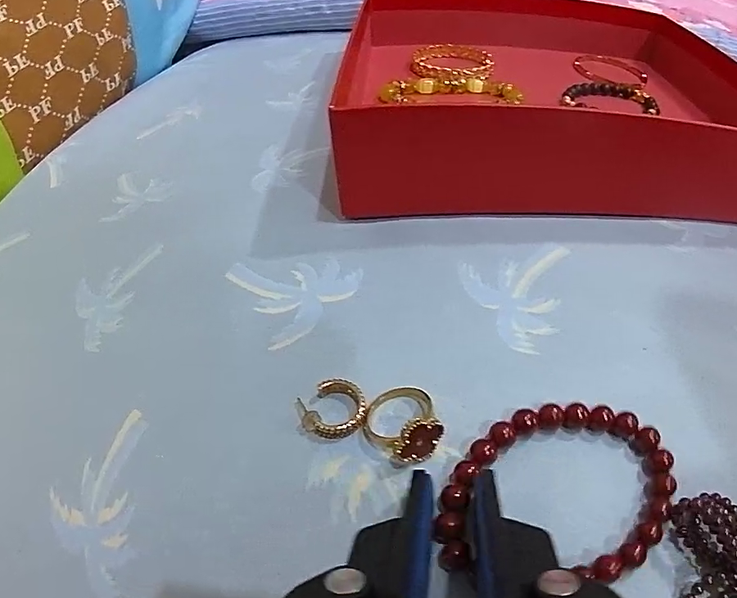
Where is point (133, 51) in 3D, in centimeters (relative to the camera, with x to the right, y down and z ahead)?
(-19.7, -20.2, 34.3)

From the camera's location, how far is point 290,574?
11.1 cm

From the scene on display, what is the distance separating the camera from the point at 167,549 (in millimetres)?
117

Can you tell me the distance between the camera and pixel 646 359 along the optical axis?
0.475 feet

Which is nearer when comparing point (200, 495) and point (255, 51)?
point (200, 495)

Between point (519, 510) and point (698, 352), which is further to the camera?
point (698, 352)

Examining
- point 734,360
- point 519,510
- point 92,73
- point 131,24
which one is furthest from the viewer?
point 131,24

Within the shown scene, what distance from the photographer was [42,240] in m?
0.220

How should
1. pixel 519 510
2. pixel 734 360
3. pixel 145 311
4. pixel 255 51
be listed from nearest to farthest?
1. pixel 519 510
2. pixel 734 360
3. pixel 145 311
4. pixel 255 51

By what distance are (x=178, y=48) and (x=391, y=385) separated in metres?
0.427

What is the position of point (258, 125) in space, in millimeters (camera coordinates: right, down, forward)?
(-66, -101, 278)

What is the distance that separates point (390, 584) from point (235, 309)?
11.9 centimetres

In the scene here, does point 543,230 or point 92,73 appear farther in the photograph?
point 92,73

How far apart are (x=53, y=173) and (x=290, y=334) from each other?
21.9cm

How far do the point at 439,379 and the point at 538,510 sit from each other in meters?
0.049

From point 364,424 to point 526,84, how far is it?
0.260 metres

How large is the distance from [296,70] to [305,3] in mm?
115

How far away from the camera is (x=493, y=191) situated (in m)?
0.189

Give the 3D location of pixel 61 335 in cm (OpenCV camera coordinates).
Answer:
(-12.4, 1.1, 17.5)

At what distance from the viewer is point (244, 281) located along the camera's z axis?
7.30 inches

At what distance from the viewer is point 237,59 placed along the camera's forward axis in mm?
383

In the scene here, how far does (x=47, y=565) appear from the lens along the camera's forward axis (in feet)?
0.369

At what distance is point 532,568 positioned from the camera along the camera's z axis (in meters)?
0.079
